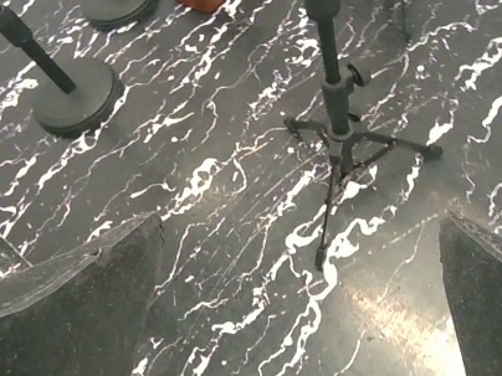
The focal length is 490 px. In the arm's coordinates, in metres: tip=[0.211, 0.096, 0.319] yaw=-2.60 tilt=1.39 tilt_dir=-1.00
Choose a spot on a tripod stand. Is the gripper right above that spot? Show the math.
Tripod stand: pixel (339, 145)
Spot straight below the gripper: (360, 359)
Offset right in the picture ≈ -0.003 m
Offset up in the picture ≈ 0.155 m
Picture right, in the arm's axes = (cos(yaw), sin(yaw)) = (cos(-2.60), sin(-2.60)) = (-0.857, -0.516)
Picture up, in the arm's axes = (-sin(yaw), cos(yaw)) = (0.516, -0.857)
Move = offset right * picture right + offset up * picture up = -0.003 * (-0.857, -0.516) + 0.155 * (0.516, -0.857) = (0.083, -0.131) m
Goal = tip + move = (0.211, 0.096) + (0.083, -0.131) = (0.294, -0.035) m
Length of the move = sqrt(0.083^2 + (-0.131)^2) = 0.155 m
Lined up (within 0.02 m)? 0.155 >= 0.02, so no
